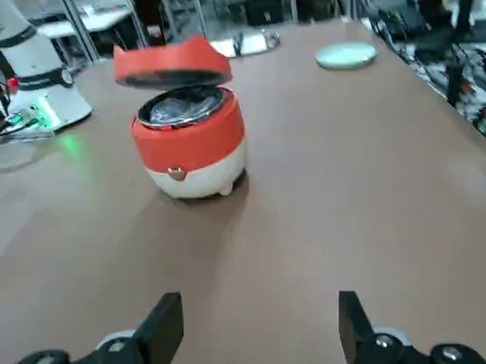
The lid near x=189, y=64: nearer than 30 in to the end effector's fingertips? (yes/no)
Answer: Yes.
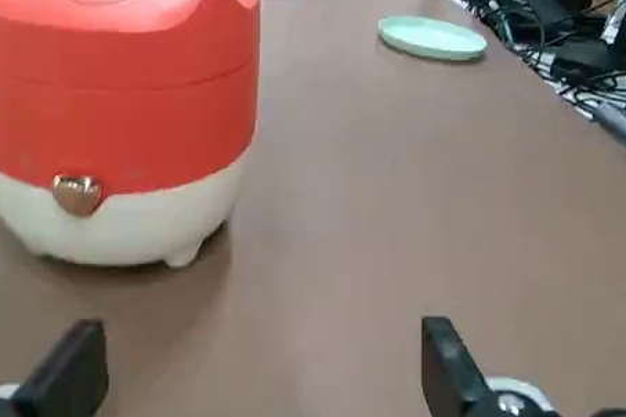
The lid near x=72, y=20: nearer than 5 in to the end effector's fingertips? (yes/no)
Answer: No.
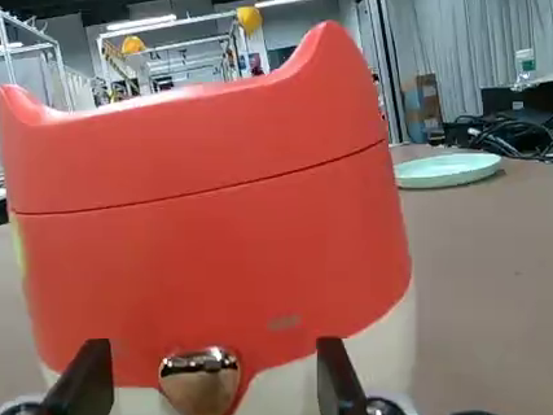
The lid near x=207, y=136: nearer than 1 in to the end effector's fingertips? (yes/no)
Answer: No.
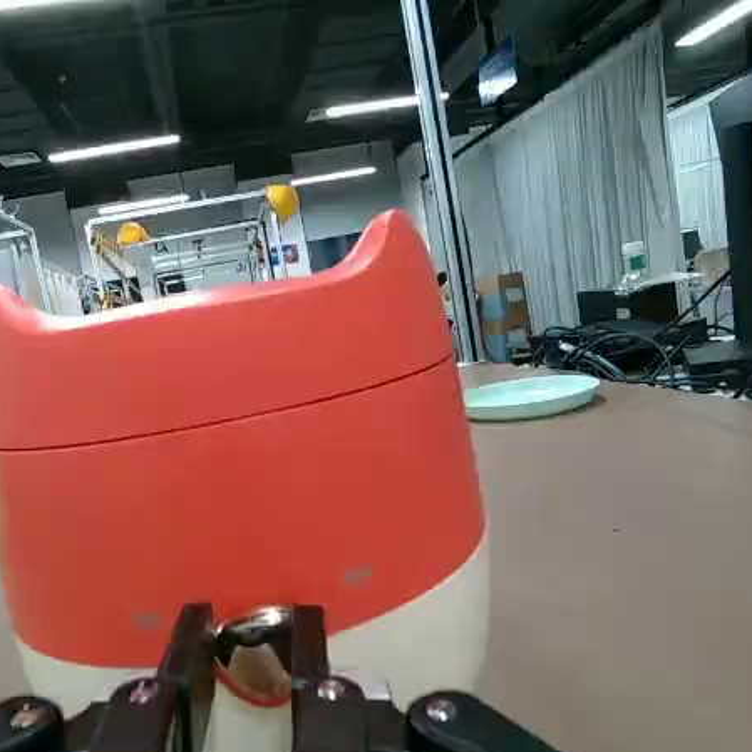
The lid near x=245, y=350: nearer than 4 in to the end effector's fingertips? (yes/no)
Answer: Yes.
